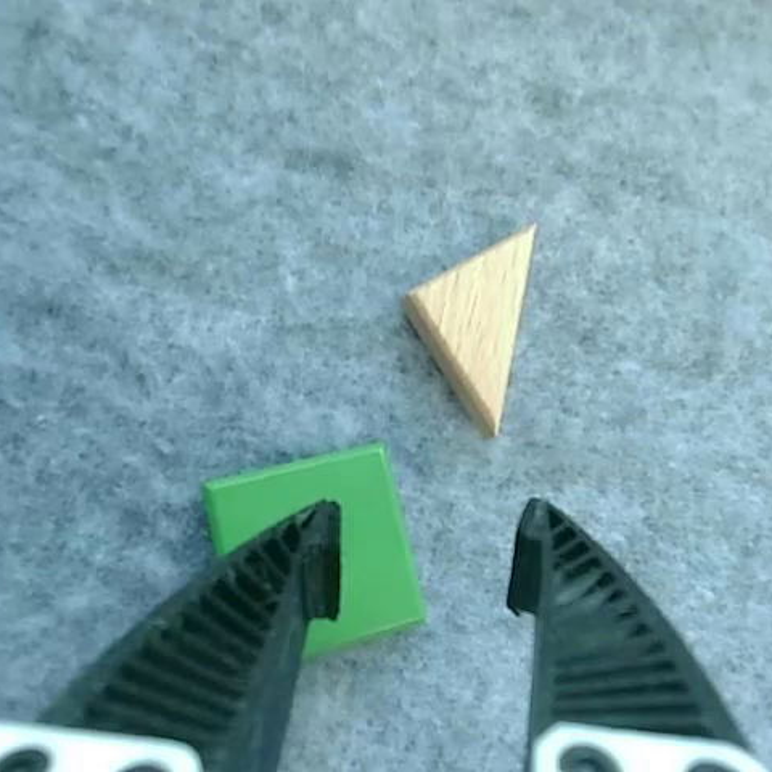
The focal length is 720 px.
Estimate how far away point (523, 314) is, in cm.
16.3
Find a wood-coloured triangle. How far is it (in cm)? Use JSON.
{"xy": [478, 322], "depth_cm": 15.0}
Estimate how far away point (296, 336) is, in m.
0.151
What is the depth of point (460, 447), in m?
0.154
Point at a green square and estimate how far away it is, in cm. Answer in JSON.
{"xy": [370, 549], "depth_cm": 13.7}
